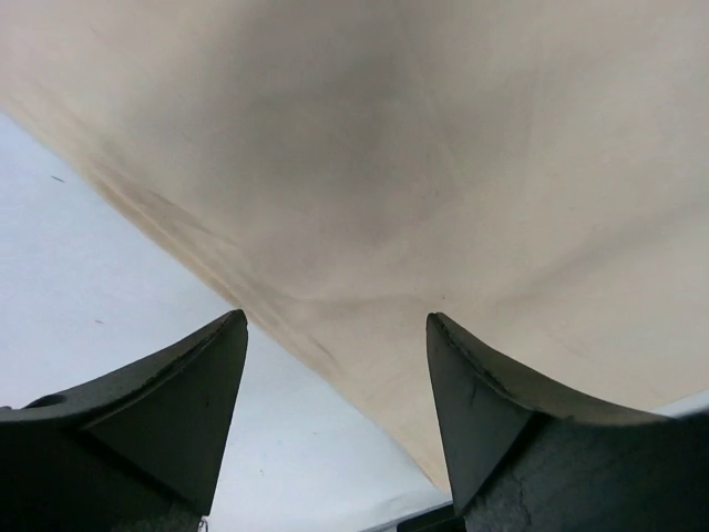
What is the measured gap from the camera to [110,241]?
183 millimetres

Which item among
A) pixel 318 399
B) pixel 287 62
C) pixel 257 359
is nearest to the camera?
pixel 287 62

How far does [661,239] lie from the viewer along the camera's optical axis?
0.628 ft

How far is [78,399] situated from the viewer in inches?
2.95

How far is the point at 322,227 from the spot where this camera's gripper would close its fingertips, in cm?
4.9

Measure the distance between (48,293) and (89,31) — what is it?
4.76 inches

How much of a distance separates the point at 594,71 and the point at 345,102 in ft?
0.28

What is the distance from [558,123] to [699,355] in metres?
0.18

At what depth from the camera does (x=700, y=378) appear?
25.5cm

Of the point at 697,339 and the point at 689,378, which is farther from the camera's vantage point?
the point at 689,378

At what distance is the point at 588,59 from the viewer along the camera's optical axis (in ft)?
0.48

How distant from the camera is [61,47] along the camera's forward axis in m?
0.14

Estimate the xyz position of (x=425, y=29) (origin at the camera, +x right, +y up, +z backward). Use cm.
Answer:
(2.4, 7.7, -13.9)

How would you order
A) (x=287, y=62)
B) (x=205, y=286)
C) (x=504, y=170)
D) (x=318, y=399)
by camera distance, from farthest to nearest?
(x=318, y=399), (x=205, y=286), (x=504, y=170), (x=287, y=62)

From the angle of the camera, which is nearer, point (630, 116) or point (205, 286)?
point (630, 116)

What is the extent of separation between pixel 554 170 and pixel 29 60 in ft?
0.62

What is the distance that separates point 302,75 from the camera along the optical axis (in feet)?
0.48

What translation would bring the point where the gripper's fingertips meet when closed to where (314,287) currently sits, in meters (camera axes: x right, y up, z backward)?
(-0.013, 0.009, -0.052)

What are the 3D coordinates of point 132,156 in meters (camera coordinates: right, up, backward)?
(-0.082, 0.042, -0.161)

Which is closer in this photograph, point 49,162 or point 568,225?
point 49,162

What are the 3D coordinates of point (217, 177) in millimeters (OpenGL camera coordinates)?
(-52, 36, -167)

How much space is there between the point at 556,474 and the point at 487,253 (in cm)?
14.6

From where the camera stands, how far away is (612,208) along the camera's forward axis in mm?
181

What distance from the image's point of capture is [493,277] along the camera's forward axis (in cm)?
20.1

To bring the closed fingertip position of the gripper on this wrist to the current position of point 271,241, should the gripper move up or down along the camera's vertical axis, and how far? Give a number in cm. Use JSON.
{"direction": "up", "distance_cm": 3.0}

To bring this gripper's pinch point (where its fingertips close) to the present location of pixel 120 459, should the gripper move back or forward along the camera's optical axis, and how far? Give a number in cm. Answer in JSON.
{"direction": "back", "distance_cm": 8.0}

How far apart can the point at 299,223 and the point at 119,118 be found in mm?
75
